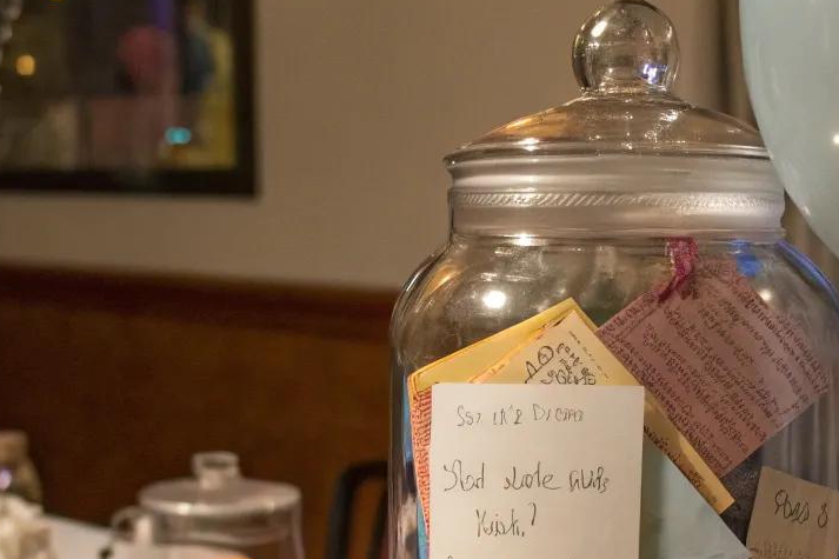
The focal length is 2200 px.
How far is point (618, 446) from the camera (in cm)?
78.6
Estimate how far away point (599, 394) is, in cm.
78.6
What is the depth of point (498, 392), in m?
0.80
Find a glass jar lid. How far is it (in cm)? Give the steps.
Location: (624, 139)
Opposite edges: (450, 153), (765, 150)
Size in pixels = sqrt((765 - 450)^2 + (153 - 150)^2) = 315 px
True size ≈ 11.9 cm
Depth = focal length * true size / size in pixels = 2200 * 11.9 / 315 = 83.1 cm
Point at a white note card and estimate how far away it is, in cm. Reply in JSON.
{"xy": [535, 554], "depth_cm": 80.0}
